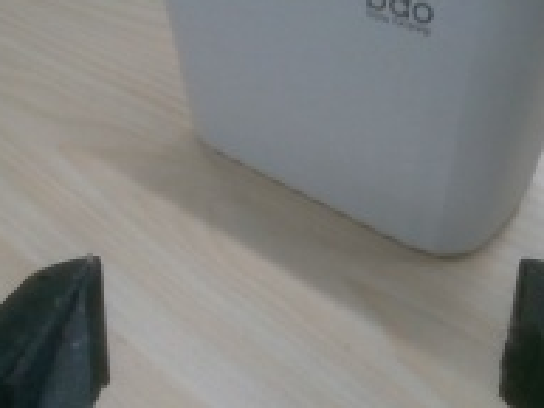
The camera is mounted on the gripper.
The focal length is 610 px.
What's the camera depth reading for point 463,18?
15.9 cm
What's the camera depth reading for point 147,291?
22.7 cm
What's the camera depth reading for point 145,111?
30.9 cm
What's the camera depth reading for point 353,347?
20.4 cm
What's the camera depth reading for point 263,119?
23.9 cm
